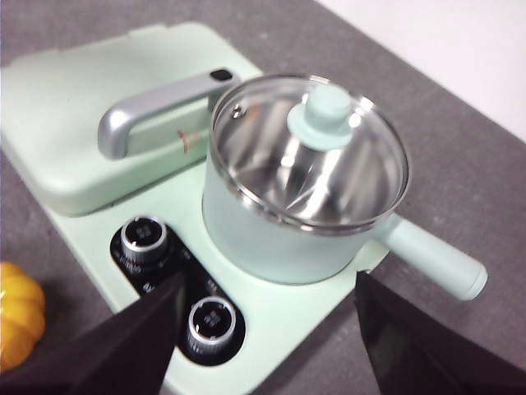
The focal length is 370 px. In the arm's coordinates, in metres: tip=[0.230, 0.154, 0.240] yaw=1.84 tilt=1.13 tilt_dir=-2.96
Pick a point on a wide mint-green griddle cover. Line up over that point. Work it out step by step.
Wide mint-green griddle cover: pixel (81, 107)
Spot straight below the gripper: below the image
Offset right in the image ~ -0.150 m
Offset up in the image ~ 0.220 m
Image right, in the arm's axes = (cos(yaw), sin(yaw)) = (cos(1.84), sin(1.84)) = (-0.266, 0.964)
Image up, in the arm's axes = (-sin(yaw), cos(yaw)) = (-0.964, -0.266)
Move = offset right * image right + offset up * image up = -0.150 * (-0.266, 0.964) + 0.220 * (-0.964, -0.266) = (-0.172, -0.203) m
New position = tip + move = (0.230, 0.154) + (-0.172, -0.203) = (0.058, -0.049) m
Distance to move = sqrt((-0.172)**2 + (-0.203)**2) = 0.266 m
Lined up already (within 0.02 m)? 0.266 >= 0.02, so no
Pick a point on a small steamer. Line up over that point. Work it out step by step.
Small steamer: pixel (288, 239)
Spot straight below the gripper: below the image
Offset right in the image ~ 0.029 m
Offset up in the image ~ 0.089 m
Image right, in the arm's axes = (cos(yaw), sin(yaw)) = (cos(1.84), sin(1.84)) = (-0.266, 0.964)
Image up, in the arm's axes = (-sin(yaw), cos(yaw)) = (-0.964, -0.266)
Move = offset right * image right + offset up * image up = 0.029 * (-0.266, 0.964) + 0.089 * (-0.964, -0.266) = (-0.094, 0.004) m
New position = tip + move = (0.230, 0.154) + (-0.094, 0.004) = (0.136, 0.158) m
Distance to move = sqrt((-0.094)**2 + 0.004**2) = 0.094 m
Lined up already (within 0.02 m)? 0.094 >= 0.02, so no
